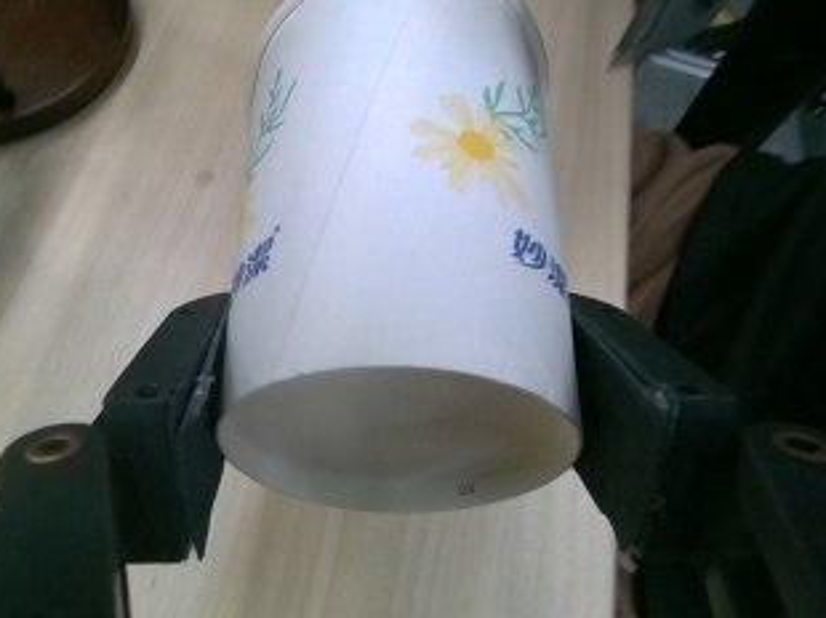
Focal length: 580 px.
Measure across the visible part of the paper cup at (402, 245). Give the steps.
Actual size ≈ 4.3 cm
Endpoints: (243, 245), (560, 245)
Size in the image = 560 − 243 = 317 px
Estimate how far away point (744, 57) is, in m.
0.375
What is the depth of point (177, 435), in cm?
6.4
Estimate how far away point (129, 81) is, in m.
0.202
